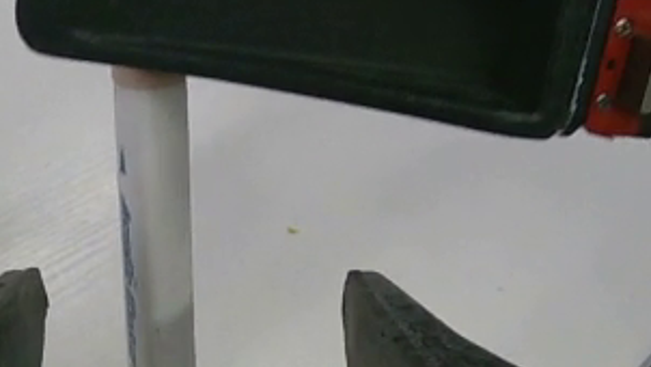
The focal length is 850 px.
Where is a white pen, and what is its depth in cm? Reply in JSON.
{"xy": [149, 128], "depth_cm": 13.3}
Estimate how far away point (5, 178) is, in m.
0.353
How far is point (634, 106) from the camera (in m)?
0.115
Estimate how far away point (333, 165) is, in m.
0.435
